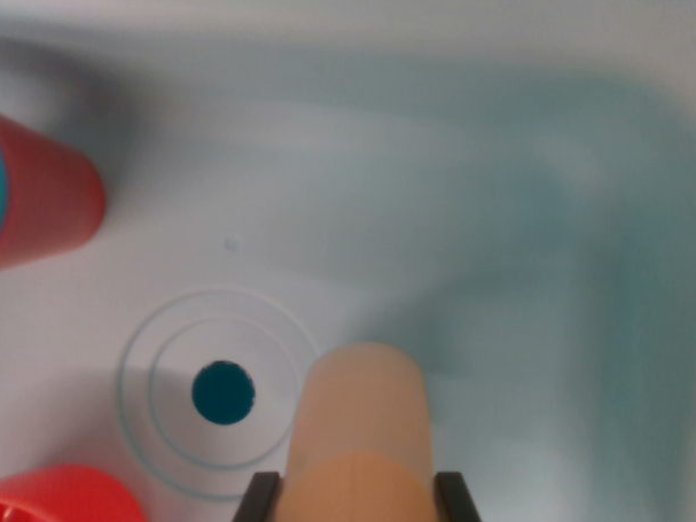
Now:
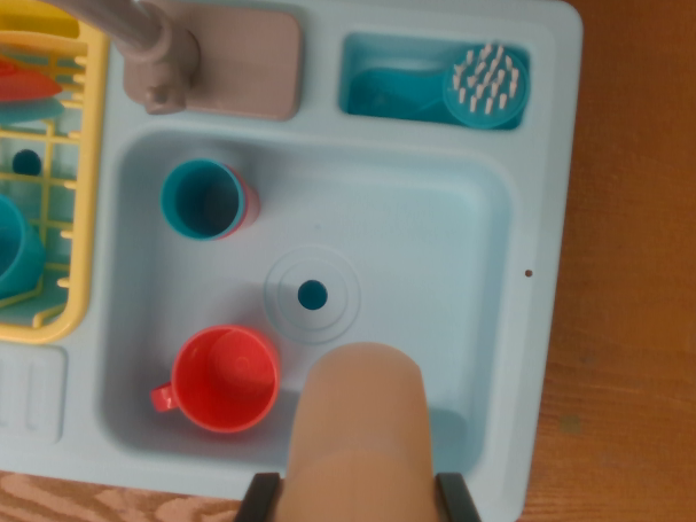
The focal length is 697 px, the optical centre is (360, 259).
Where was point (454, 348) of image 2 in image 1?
[532, 508]
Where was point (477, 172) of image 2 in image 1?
[611, 108]
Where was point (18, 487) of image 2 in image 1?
out of view
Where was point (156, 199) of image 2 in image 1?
out of view
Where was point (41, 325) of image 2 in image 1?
out of view
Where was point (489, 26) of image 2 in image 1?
out of view
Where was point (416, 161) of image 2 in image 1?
[454, 81]
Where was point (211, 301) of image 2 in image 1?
[4, 408]
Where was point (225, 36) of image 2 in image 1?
out of view
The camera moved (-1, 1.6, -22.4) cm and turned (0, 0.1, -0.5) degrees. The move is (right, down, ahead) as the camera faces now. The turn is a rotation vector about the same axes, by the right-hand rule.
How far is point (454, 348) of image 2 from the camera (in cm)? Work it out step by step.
Same point in image 1: (532, 508)
Lens distortion: small
With the camera's turn undone = (532, 508) rotated by (0, -0.1, 0.5) degrees = (529, 509)
Disparity in y = 509 - 348 = 161 px
Pixels from centre = 509 - 259 = 250 px
Depth = (focal length * move down - pixels from centre * move ahead) / disparity = (697 * 1.6 - 250 * (-22.4)) / 161 = (1115.2 - (-5600)) / 161 = 6715.2 / 161 = 41.7 cm
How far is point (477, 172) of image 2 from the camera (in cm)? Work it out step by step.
Same point in image 1: (611, 108)
Lens distortion: small
With the camera's turn undone = (611, 108) rotated by (0, -0.1, 0.5) degrees = (611, 110)
Disparity in x = 611 - 477 = 134 px
Pixels from centre = 611 - 360 = 251 px
Depth = (focal length * move right - pixels from centre * move ahead) / disparity = (697 * (-1) - 251 * (-22.4)) / 134 = (-697 - (-5622.4)) / 134 = 4925.4 / 134 = 36.8 cm
